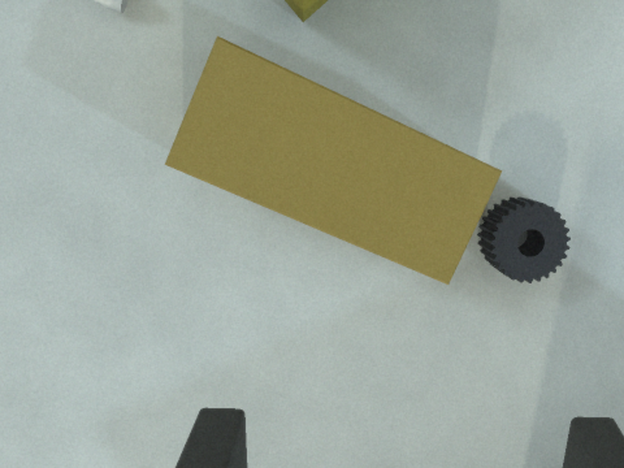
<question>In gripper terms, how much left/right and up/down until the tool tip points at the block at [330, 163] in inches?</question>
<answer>left 0.7 inches, then up 1.6 inches</answer>
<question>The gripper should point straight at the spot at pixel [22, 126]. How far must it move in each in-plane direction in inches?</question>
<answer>left 4.4 inches, then up 1.8 inches</answer>
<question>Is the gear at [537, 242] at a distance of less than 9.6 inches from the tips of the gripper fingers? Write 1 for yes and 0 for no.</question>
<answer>1</answer>
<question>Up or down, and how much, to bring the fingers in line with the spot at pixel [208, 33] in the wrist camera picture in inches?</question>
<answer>up 2.9 inches</answer>
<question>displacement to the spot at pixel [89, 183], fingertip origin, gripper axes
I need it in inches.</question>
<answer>left 3.8 inches, then up 1.1 inches, then forward 3.4 inches</answer>
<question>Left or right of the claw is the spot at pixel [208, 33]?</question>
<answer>left</answer>
